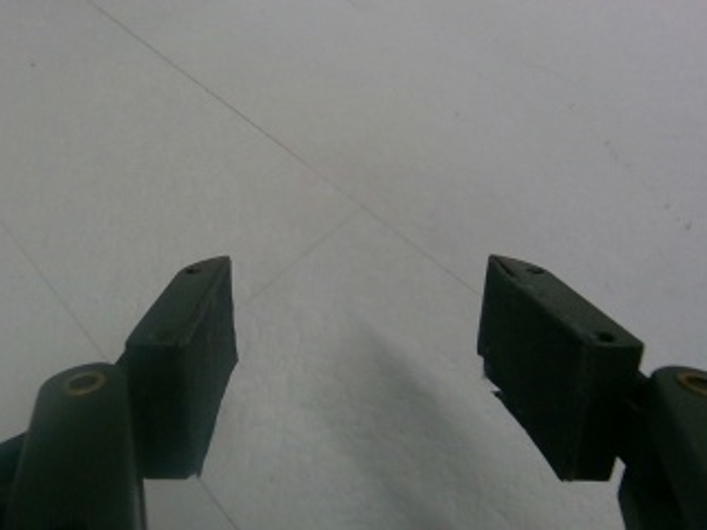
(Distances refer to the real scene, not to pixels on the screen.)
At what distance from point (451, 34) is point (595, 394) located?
0.640 ft

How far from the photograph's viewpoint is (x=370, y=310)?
0.483 feet

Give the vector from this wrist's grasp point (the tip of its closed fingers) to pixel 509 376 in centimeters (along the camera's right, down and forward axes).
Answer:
(2.9, 1.5, -2.0)

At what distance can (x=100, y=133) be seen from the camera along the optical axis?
18.0 cm

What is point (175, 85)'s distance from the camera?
0.644 ft

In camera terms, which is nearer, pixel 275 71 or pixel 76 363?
pixel 76 363

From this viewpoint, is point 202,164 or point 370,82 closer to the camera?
point 202,164

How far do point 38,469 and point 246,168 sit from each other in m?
0.138

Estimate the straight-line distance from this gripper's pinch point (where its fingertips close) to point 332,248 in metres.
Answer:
0.047

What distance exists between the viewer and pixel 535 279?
0.090m

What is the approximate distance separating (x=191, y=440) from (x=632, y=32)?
25.6 centimetres

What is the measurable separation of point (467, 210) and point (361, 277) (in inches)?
1.81

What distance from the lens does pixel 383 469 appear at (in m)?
0.124

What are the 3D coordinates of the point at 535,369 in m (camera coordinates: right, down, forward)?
(0.031, 0.018, 0.084)

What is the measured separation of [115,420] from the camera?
5.6 centimetres

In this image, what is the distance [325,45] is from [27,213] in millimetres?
141

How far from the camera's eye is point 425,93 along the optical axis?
0.656ft

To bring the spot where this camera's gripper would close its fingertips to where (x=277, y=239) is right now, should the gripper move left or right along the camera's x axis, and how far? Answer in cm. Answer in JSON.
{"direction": "left", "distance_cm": 2.5}

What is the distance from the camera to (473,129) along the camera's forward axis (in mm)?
190

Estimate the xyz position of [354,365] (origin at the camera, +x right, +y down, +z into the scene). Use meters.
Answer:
(0.000, 0.029, 0.138)

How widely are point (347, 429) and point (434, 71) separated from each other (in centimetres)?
15.4

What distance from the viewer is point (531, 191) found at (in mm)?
175

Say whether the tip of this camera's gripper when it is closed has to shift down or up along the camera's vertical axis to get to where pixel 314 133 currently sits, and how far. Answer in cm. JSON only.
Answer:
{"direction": "up", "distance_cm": 5.7}

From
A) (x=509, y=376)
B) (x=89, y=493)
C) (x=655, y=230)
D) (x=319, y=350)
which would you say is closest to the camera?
(x=89, y=493)

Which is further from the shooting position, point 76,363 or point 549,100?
point 549,100

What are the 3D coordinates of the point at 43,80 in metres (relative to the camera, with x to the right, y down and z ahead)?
(-0.133, -0.079, 0.194)

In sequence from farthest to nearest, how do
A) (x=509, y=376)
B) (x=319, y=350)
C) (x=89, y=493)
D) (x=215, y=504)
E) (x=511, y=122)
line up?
(x=511, y=122), (x=319, y=350), (x=215, y=504), (x=509, y=376), (x=89, y=493)
